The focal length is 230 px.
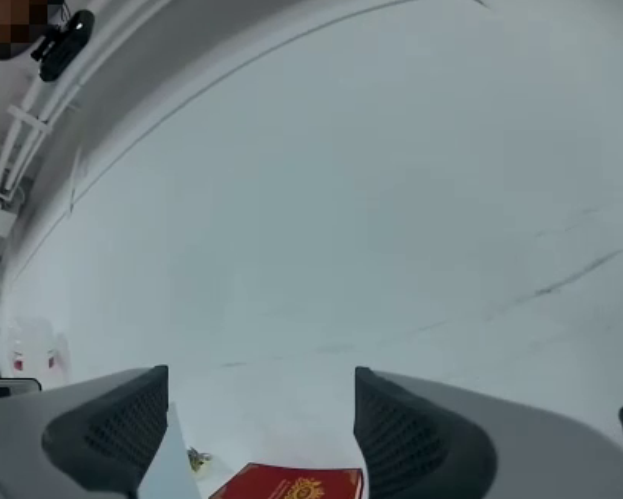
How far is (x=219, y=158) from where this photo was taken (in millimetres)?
685

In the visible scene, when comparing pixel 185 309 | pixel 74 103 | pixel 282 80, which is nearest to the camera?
pixel 185 309

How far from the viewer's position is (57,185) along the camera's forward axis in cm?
117.6

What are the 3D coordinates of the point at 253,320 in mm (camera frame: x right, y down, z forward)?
(-136, 173, 529)

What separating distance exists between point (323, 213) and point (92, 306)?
105.3 cm

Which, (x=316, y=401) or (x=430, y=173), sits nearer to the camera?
(x=316, y=401)

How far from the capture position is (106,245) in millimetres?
770

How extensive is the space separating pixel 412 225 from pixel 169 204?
29.54 inches

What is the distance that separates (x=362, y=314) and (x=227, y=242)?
0.388 m

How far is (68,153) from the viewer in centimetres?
123.2

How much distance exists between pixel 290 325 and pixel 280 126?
1.845 feet

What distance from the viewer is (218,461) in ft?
1.469

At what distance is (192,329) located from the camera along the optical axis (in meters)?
0.564

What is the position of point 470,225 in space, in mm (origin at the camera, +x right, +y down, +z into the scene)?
(334, -49, 456)

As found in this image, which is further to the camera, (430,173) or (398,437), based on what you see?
(430,173)

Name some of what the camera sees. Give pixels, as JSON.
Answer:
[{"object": "red book", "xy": [290, 493]}]

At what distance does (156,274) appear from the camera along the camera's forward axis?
25.41 inches

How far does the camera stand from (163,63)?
1031mm
